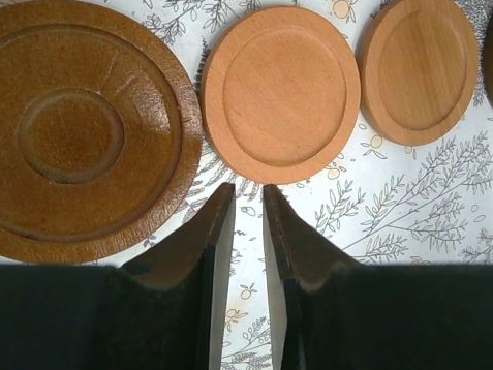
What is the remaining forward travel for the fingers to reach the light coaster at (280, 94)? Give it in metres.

approximately 0.065 m

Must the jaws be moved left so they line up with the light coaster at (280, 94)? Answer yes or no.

no

